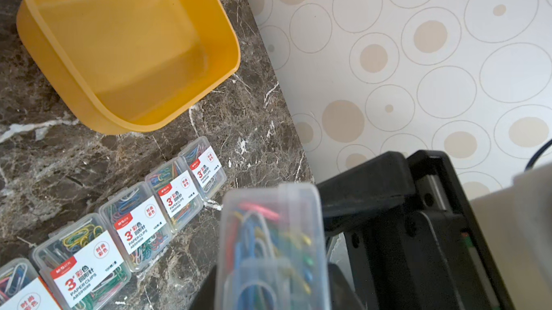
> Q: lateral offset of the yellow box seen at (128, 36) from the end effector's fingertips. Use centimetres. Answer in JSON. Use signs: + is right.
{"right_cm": -17.8}
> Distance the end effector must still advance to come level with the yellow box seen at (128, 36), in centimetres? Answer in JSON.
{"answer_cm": 27.9}
